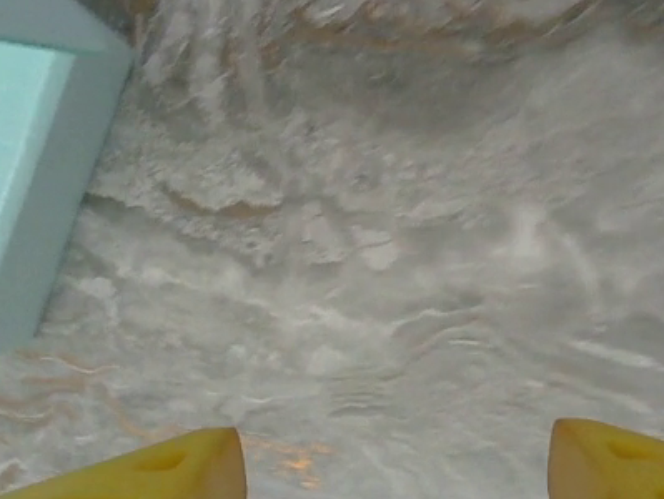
pixel [526, 418] z-depth (metres): 0.19
pixel [29, 87] depth estimate (metres): 0.18
farther object (pixel [29, 60] | pixel [242, 172]): pixel [242, 172]
depth reading for pixel [443, 325] (metres): 0.20
pixel [69, 100] depth from viewpoint (metres): 0.18
distance camera to pixel [599, 242] (metres): 0.19
